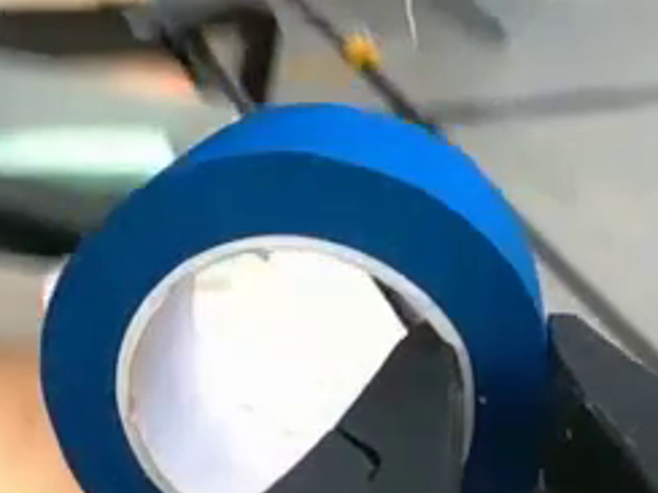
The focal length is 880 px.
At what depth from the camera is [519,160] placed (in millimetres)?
2310

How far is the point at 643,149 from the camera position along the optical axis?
8.167 feet

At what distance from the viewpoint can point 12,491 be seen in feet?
1.259

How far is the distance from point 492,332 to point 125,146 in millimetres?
426

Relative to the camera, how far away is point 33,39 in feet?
2.140

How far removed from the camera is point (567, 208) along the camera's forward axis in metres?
2.177

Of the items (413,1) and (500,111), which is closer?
(500,111)

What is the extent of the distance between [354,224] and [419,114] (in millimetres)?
2352

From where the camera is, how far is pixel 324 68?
2532 millimetres

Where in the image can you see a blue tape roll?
(297,330)

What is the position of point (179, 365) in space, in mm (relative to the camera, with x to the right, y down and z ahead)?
(-20, 16, 121)

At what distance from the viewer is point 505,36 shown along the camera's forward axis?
2924mm

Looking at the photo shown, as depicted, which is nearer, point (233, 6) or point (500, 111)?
point (233, 6)

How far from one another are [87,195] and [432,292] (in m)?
0.399

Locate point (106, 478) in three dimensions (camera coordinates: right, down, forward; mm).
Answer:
(-27, 28, 111)

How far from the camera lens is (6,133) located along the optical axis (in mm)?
501

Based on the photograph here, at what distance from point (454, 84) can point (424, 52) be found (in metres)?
0.207

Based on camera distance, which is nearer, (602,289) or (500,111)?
(602,289)
